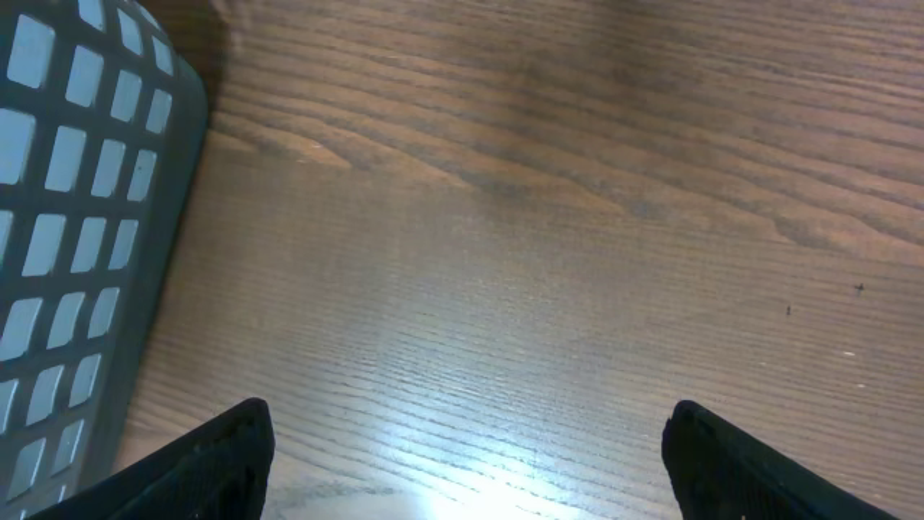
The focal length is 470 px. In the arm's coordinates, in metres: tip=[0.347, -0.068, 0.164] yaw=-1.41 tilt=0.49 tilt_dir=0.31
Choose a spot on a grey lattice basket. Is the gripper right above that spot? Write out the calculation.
Grey lattice basket: at (101, 91)
Spot straight below the gripper: (488, 328)
Offset right in the picture ≈ -0.163 m
Offset up in the picture ≈ 0.107 m
Picture right, in the arm's axes = (cos(yaw), sin(yaw)) = (cos(-1.41), sin(-1.41)) = (0.160, -0.987)
Picture up, in the arm's axes = (-sin(yaw), cos(yaw)) = (0.987, 0.160)
Move = offset right × picture right + offset up × picture up = -0.163 × (0.160, -0.987) + 0.107 × (0.987, 0.160) = (0.080, 0.178) m
New position = tip + move = (0.347, -0.068) + (0.080, 0.178) = (0.427, 0.110) m
Length of the move = √(0.080² + 0.178²) = 0.195 m
Lined up (within 0.02 m)? 0.195 ≥ 0.02, so no
